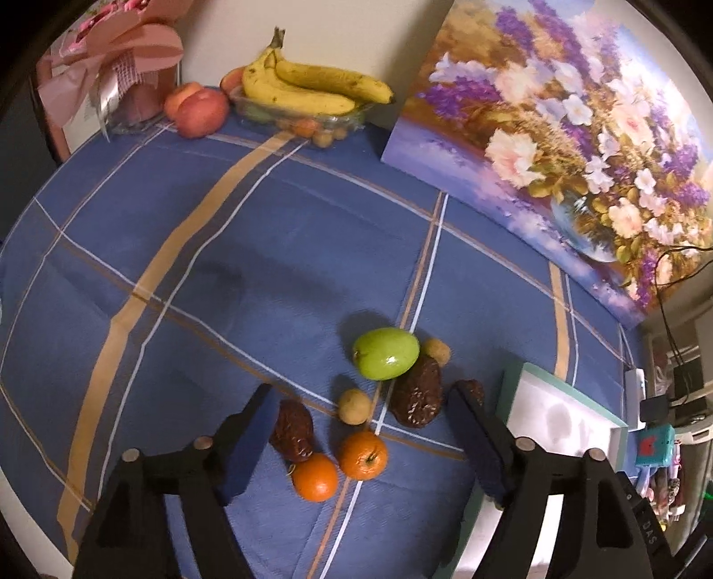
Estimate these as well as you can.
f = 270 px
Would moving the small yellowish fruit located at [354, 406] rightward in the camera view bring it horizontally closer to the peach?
No
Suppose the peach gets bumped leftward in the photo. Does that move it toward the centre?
No
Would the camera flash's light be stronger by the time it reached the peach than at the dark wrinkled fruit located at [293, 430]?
No
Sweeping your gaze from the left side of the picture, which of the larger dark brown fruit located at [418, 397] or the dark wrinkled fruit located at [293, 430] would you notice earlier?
The dark wrinkled fruit
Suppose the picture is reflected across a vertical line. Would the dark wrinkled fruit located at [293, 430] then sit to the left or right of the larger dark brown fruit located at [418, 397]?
Right
